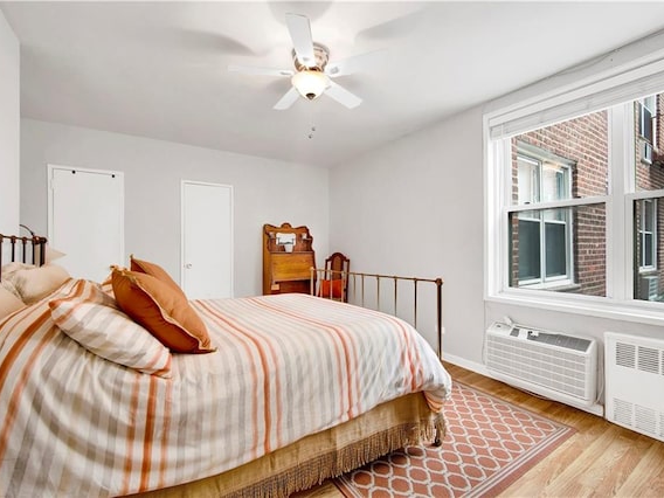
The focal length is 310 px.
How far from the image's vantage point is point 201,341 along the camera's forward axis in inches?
50.7

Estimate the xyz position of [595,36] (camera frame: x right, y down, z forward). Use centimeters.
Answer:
(166, -134, 197)

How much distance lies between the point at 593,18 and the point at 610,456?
8.15 ft

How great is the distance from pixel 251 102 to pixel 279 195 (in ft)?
6.26

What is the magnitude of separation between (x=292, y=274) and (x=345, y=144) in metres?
1.91

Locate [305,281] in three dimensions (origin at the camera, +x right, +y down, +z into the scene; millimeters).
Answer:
(-400, 482, 4723)

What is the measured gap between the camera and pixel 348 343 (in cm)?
149

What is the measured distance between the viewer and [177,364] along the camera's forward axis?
1184 mm

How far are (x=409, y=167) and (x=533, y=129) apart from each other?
51.7 inches

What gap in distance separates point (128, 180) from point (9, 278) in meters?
2.39

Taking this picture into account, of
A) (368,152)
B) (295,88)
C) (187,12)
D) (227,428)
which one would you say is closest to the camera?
(227,428)

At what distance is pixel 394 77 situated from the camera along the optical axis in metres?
2.43

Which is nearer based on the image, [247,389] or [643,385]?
[247,389]

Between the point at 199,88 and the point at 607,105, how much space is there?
3.04 metres

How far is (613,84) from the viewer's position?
212cm

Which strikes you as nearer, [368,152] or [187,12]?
[187,12]

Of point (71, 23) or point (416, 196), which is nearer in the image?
point (71, 23)

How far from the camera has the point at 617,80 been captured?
2099 mm

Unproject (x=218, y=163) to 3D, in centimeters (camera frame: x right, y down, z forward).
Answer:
(-152, -115, 418)

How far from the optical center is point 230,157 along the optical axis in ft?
14.0

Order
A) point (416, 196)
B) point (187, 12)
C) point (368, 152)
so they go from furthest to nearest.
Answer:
point (368, 152) > point (416, 196) > point (187, 12)

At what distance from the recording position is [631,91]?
80.9 inches

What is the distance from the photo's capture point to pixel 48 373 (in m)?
0.95
